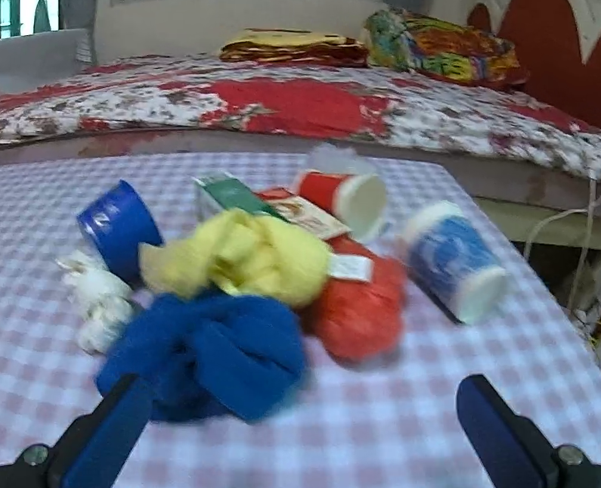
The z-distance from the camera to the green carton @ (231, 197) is 31.6 cm.
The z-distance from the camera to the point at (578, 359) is 22.6 cm.
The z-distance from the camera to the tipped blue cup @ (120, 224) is 25.8 cm.
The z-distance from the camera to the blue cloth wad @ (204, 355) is 18.1 cm.
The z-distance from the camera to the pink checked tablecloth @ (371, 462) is 17.1 cm.
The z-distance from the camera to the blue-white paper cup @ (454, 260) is 25.6 cm.
